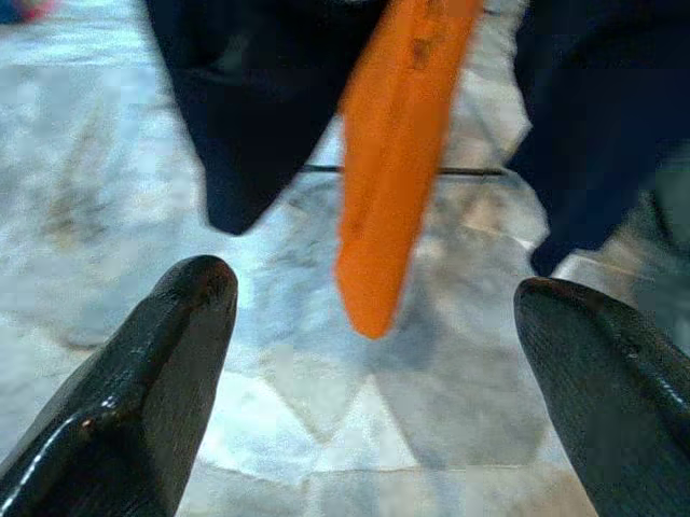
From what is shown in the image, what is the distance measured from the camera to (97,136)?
107.7 cm

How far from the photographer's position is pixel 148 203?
955 mm

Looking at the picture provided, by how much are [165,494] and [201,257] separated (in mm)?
44

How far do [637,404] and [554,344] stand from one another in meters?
0.023

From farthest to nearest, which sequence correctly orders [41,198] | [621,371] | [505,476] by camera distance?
1. [41,198]
2. [505,476]
3. [621,371]

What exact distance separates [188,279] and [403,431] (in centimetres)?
70.0

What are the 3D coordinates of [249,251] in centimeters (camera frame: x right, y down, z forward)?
(-20.4, -1.3, 89.6)

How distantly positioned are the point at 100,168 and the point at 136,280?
344 mm

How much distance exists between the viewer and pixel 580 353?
0.076 metres

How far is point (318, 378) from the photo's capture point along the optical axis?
0.754m

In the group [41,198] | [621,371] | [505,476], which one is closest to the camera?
[621,371]

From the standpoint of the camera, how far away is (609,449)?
6.9cm

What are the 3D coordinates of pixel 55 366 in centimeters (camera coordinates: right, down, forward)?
(-51.5, 19.2, 75.7)

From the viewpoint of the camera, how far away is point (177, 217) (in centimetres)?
93.7

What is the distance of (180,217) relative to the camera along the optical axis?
93.7 centimetres

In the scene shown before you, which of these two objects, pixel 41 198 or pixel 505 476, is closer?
pixel 505 476

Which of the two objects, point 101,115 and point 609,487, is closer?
point 609,487

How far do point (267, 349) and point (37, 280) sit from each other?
482 millimetres

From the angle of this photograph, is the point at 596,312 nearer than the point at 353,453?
Yes

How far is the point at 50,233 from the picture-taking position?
2.946ft

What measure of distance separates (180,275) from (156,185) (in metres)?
1.004

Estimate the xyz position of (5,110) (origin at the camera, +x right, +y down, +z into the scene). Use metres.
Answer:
(-0.889, -0.384, 1.120)

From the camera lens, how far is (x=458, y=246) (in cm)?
93.2
